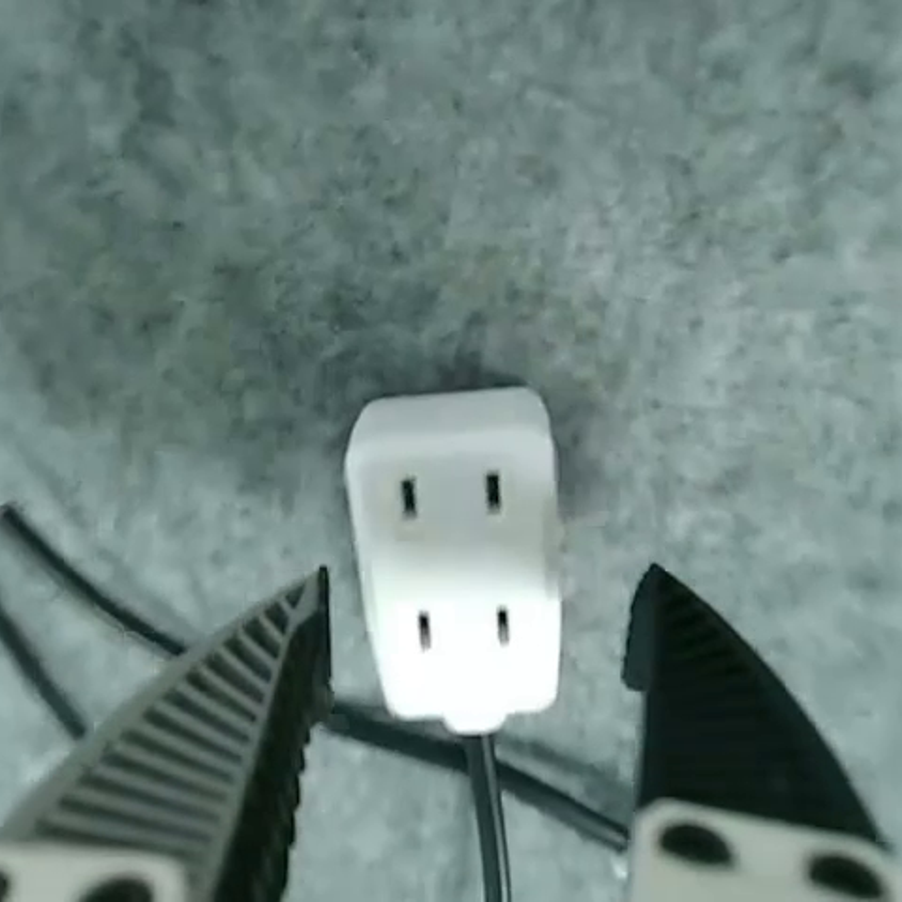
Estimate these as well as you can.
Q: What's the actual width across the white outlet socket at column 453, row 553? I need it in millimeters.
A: 28 mm
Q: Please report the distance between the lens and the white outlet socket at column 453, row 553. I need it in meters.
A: 0.121 m
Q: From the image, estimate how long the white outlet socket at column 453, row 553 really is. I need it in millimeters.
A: 55 mm
